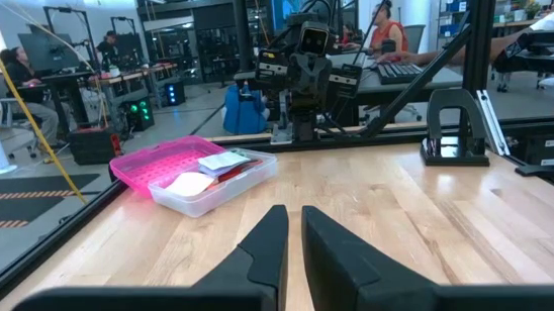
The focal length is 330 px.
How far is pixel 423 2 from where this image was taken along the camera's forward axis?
4538 millimetres

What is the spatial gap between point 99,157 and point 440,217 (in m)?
3.794

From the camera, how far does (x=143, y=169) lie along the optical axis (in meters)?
0.666

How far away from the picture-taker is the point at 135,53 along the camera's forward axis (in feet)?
15.230

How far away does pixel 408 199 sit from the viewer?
1.634 ft

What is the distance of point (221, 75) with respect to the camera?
16.489 feet

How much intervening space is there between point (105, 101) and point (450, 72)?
13.405 feet

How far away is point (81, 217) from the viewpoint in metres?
0.502

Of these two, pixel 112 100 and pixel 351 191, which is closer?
pixel 351 191

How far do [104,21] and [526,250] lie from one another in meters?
5.473

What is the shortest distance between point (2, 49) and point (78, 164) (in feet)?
5.225

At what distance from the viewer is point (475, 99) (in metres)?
0.692

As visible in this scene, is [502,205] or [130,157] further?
[130,157]

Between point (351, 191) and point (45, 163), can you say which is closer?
point (351, 191)

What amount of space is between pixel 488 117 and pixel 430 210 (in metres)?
0.337

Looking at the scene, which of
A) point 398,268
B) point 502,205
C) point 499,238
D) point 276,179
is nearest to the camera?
point 398,268

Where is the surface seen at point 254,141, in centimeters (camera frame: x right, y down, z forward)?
(-5.8, -3.4, 82.2)

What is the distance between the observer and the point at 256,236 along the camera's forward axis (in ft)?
0.264

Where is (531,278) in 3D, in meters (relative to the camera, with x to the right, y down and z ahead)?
(0.248, 0.120, 0.323)

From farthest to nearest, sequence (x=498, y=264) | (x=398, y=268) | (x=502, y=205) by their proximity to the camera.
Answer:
1. (x=502, y=205)
2. (x=498, y=264)
3. (x=398, y=268)

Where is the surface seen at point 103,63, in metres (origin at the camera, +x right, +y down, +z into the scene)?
(-2.300, -1.223, 4.259)

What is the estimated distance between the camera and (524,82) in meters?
4.708

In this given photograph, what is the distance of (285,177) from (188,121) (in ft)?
12.968
